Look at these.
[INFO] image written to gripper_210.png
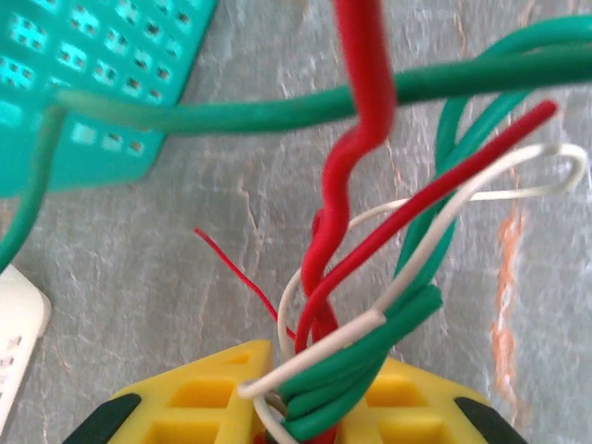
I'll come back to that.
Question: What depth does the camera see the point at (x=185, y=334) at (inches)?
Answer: 6.1 inches

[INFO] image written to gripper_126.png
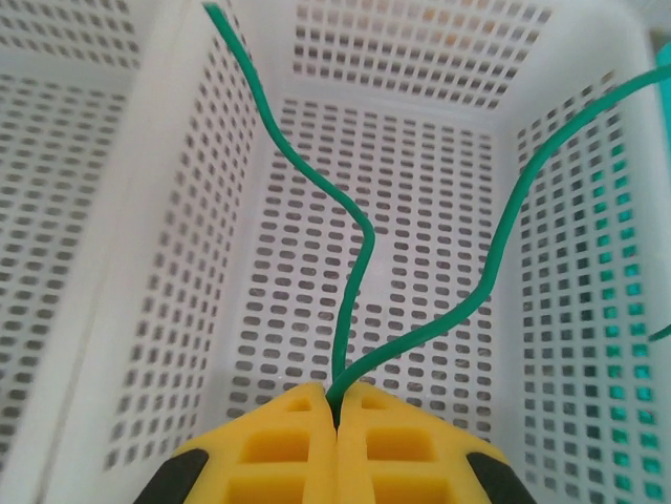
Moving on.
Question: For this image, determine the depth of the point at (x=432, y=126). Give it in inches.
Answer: 13.0 inches

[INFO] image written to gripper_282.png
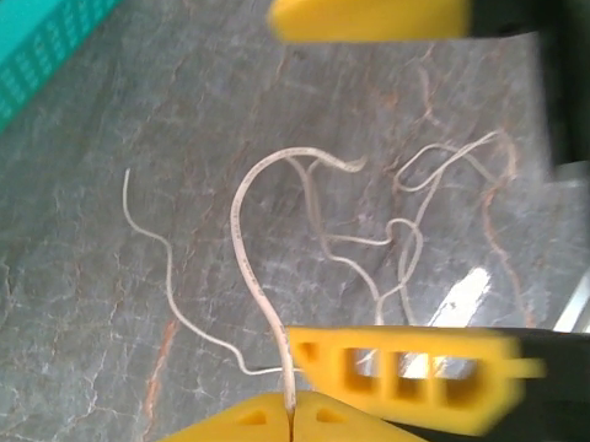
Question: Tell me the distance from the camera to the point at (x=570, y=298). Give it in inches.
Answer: 12.0 inches

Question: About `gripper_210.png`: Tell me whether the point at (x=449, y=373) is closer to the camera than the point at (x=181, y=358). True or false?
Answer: true

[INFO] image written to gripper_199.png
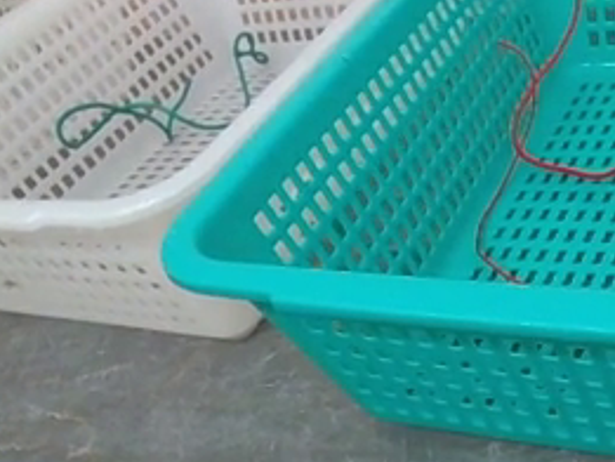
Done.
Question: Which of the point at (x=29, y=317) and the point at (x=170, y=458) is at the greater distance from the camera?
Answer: the point at (x=29, y=317)

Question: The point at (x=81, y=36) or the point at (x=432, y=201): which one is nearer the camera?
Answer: the point at (x=432, y=201)

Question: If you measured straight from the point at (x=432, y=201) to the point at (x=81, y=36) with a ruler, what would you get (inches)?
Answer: 11.8 inches

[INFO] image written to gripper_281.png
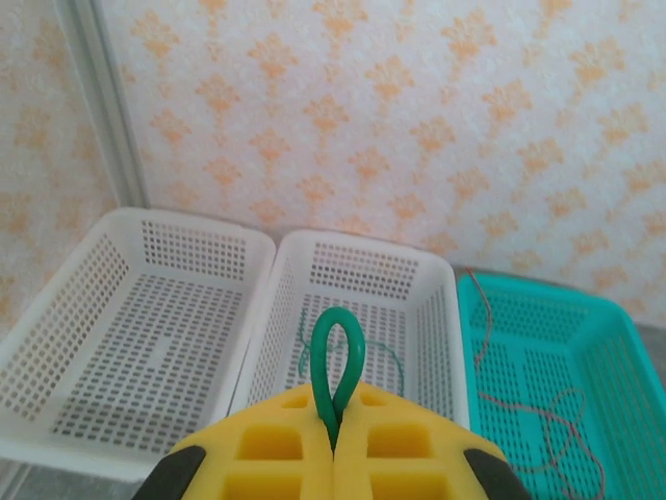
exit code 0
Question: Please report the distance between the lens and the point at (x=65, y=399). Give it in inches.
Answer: 20.3 inches

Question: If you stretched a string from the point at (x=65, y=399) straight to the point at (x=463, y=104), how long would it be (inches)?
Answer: 24.4 inches

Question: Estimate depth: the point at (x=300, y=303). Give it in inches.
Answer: 26.1 inches

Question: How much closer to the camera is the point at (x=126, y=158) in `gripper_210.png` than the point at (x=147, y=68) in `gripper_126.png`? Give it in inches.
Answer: 2.2 inches

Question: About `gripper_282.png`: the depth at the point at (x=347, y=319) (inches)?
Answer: 11.0 inches

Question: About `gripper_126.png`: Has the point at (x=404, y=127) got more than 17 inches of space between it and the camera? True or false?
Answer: false

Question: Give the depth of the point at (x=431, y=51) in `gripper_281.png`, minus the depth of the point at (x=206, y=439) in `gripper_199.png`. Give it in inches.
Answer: 2.5 inches

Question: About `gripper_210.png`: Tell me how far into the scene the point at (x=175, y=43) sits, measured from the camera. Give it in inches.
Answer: 5.5 inches

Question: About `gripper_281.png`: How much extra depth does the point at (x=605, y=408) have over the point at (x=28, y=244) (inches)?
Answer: 4.3 inches

